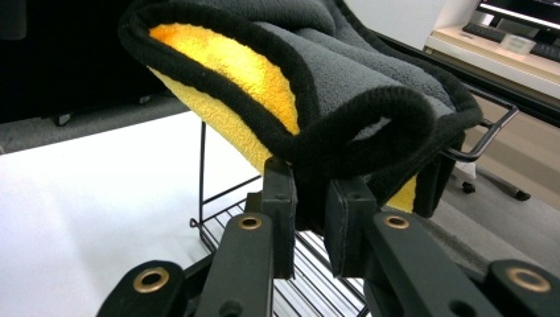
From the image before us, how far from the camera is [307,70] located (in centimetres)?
12.0

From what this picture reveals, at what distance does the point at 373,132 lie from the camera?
0.291 feet

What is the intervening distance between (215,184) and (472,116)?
382mm

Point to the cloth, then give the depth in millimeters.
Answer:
[344, 112], 84 millimeters

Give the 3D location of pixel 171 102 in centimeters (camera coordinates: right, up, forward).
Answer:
(-68.7, 35.4, 181.4)

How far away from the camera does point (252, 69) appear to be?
0.13 m

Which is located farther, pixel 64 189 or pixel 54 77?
pixel 54 77

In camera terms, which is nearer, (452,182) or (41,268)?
(41,268)

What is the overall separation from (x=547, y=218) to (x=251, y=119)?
2073 millimetres

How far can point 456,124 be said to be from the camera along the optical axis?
0.329 ft

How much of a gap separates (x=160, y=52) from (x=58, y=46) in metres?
1.50

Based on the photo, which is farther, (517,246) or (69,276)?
(517,246)

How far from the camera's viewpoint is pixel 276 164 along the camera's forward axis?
102mm

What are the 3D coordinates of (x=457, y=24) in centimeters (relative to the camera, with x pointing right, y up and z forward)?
(82.8, 62.2, 132.4)

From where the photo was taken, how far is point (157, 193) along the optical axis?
409 millimetres

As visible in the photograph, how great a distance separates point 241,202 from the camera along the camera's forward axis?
16.54 inches

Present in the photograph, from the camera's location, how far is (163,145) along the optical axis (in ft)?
1.61

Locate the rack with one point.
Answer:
(223, 218)

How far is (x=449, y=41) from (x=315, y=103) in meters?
1.28
